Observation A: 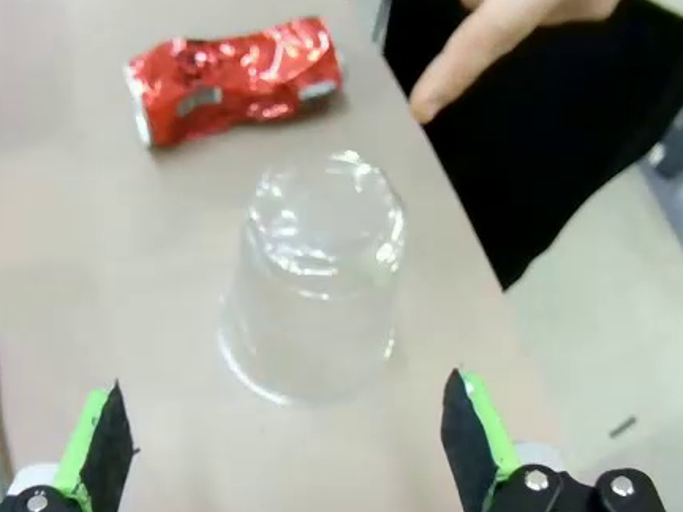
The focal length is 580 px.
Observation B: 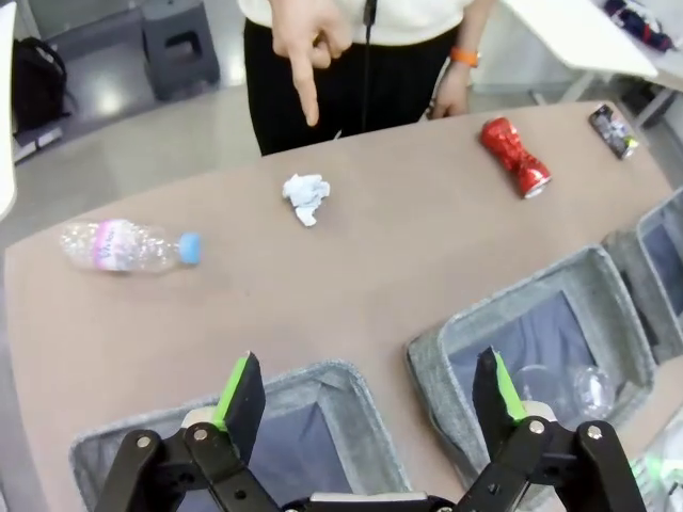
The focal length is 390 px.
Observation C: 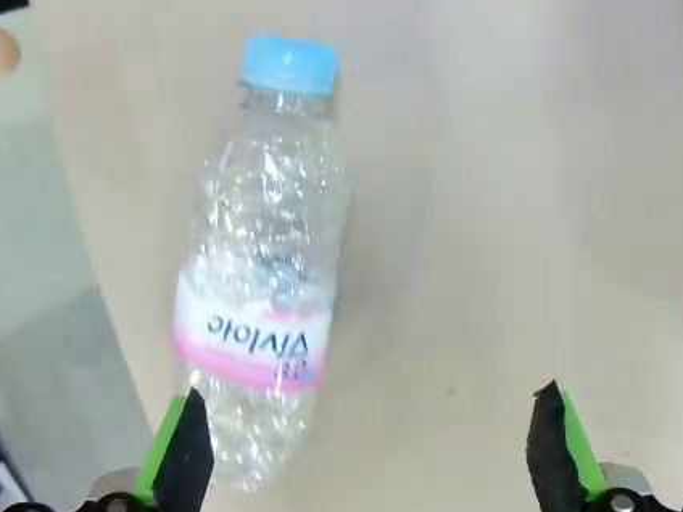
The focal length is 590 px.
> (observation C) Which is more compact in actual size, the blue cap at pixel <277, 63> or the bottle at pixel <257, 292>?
the blue cap
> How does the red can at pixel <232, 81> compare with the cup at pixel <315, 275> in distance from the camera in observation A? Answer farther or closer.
farther
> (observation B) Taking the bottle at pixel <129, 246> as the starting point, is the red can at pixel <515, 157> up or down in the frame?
up
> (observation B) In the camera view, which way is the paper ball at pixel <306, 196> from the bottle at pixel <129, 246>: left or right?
right
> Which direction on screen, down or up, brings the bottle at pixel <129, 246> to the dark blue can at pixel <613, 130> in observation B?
up
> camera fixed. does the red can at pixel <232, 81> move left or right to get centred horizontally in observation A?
right
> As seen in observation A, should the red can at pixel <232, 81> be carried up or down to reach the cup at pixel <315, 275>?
down
